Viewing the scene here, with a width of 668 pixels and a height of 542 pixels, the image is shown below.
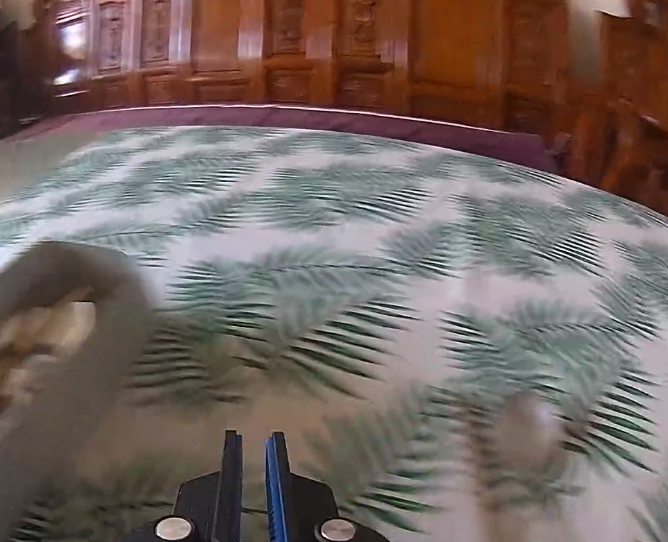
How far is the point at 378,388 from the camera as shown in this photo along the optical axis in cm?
24.3

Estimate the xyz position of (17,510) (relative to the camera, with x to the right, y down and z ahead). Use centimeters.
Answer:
(-15.6, 11.7, 14.6)

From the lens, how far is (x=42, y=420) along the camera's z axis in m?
0.16

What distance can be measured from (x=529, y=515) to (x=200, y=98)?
1430mm

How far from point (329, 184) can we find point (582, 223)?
301 mm

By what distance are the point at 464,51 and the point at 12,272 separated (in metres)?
1.18

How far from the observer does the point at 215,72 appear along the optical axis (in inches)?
49.62

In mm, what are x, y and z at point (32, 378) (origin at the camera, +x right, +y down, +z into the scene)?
(-185, 62, 210)

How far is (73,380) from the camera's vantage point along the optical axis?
186 millimetres

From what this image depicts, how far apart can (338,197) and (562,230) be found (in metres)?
0.25

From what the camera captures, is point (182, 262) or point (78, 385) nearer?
point (78, 385)

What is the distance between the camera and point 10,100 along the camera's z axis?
1364 mm

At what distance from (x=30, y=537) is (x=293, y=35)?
132.8 cm

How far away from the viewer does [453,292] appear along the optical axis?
1.049ft

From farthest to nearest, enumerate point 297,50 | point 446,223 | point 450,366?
point 297,50 > point 446,223 > point 450,366

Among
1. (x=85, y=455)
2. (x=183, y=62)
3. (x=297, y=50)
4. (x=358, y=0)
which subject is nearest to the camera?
(x=85, y=455)

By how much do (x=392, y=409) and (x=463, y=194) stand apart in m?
0.31

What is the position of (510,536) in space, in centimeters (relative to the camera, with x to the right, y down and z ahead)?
(9.4, 12.3, 16.9)

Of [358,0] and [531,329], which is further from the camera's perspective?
[358,0]

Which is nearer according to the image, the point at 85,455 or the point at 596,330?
the point at 85,455

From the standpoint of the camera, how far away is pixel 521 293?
0.33m

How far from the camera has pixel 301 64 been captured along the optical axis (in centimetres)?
118.7

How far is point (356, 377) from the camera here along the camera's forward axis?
248mm
